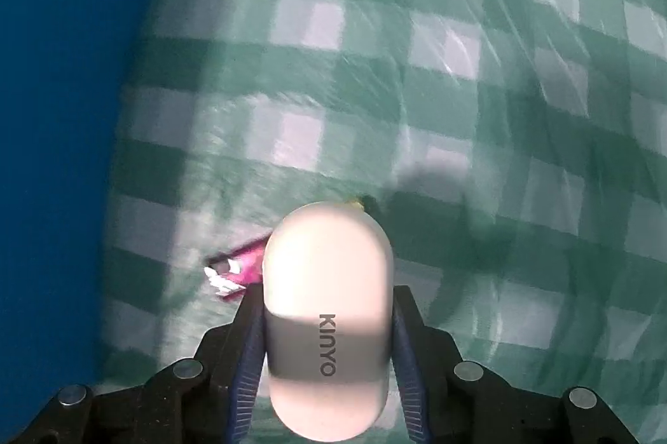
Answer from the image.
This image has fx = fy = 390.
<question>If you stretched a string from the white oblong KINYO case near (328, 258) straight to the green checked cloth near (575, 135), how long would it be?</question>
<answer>0.167 m.</answer>
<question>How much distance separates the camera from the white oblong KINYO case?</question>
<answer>0.099 m.</answer>
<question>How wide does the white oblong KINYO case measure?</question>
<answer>0.034 m.</answer>
